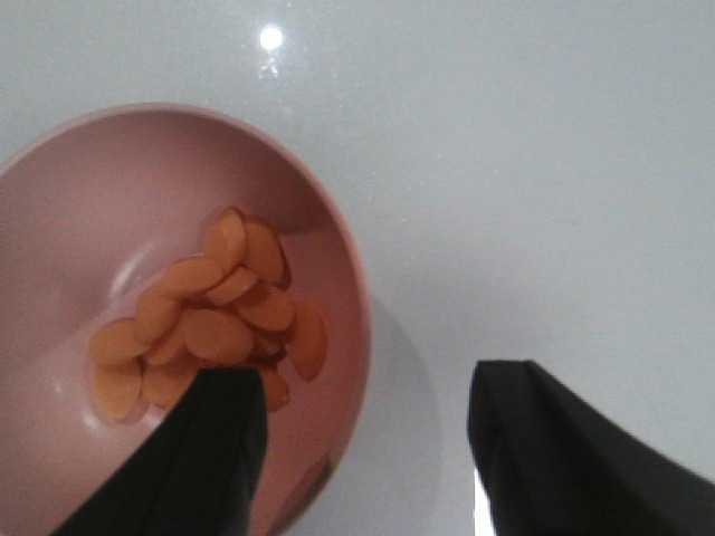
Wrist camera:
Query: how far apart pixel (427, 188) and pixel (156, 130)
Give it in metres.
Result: Around 0.102 m, point to point.
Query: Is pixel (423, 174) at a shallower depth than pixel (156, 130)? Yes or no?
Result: No
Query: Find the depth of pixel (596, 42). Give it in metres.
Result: Pixel (596, 42) sits about 0.221 m away.
